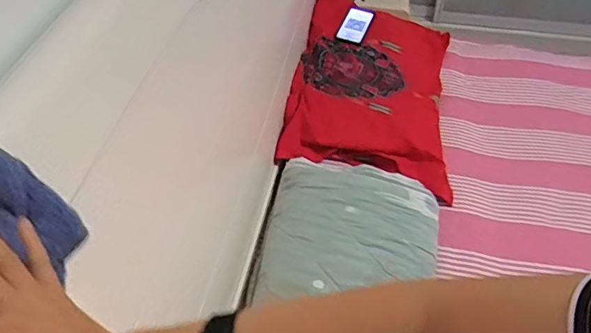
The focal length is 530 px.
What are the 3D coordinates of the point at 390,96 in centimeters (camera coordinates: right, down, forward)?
(24.1, -17.7, 132.9)

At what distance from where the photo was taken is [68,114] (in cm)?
121.0

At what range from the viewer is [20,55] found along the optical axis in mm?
1153

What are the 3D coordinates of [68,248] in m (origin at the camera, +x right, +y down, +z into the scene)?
(-0.173, 0.063, 0.428)

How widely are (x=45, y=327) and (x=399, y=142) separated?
955 millimetres

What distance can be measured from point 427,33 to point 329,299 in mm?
1442

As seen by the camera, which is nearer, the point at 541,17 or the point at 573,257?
the point at 573,257

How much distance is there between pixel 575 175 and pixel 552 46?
4.517ft

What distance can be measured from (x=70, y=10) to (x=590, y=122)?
135.3 cm

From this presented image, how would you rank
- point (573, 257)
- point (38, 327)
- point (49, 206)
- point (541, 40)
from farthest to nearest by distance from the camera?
1. point (541, 40)
2. point (573, 257)
3. point (49, 206)
4. point (38, 327)

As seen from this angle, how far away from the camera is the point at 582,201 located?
45.98 inches

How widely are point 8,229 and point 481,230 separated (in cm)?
96.5

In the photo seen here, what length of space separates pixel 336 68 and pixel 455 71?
0.41 metres

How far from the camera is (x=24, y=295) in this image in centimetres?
36.1

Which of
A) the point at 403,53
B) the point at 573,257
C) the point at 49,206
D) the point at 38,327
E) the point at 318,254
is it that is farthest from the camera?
the point at 403,53

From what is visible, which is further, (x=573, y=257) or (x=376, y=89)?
(x=376, y=89)

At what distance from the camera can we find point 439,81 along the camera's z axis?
146.2 cm

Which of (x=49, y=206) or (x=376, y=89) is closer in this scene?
(x=49, y=206)

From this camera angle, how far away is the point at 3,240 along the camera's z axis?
371 mm

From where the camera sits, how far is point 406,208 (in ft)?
3.37

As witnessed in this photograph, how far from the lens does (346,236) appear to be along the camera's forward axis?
0.94 meters

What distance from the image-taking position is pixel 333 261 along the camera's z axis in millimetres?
901

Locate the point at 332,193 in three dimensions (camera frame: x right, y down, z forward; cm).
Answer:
(7.2, 5.1, 102.0)
